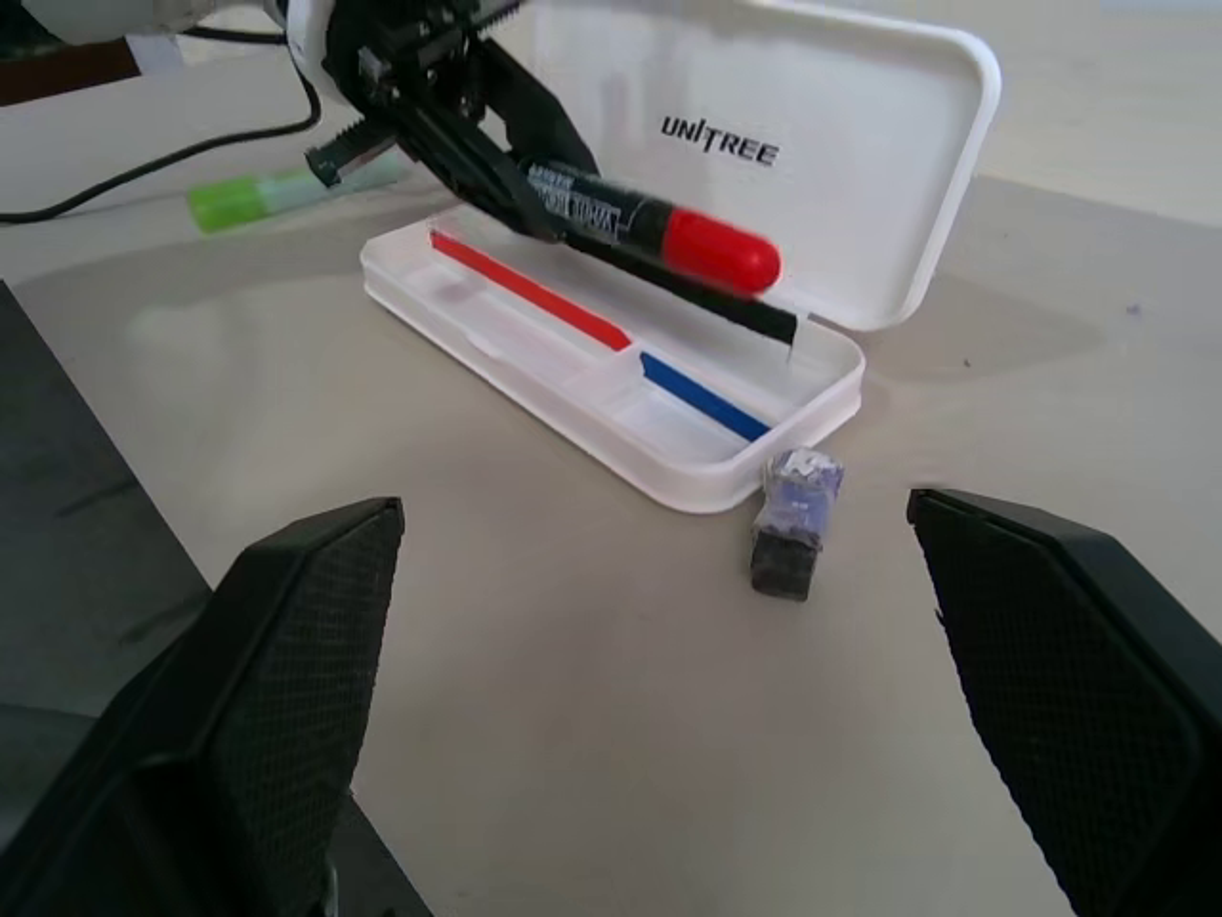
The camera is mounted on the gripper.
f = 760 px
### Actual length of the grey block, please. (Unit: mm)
Somewhere around 40 mm.

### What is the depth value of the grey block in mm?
It's about 185 mm away.

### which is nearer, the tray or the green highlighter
The tray sits closer.

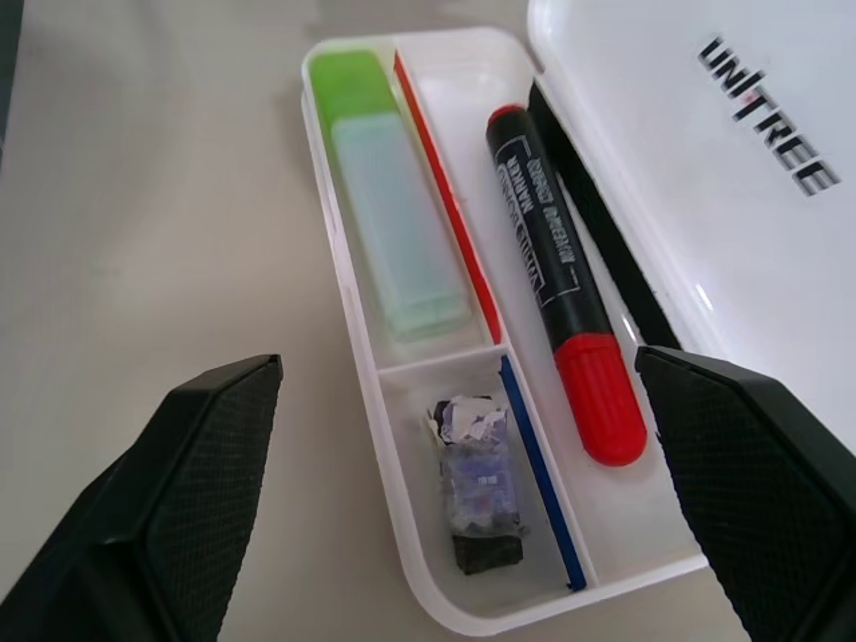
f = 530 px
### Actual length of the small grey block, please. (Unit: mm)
Somewhere around 39 mm.

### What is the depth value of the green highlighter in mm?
It's about 159 mm away.

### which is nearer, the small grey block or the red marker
The small grey block sits closer.

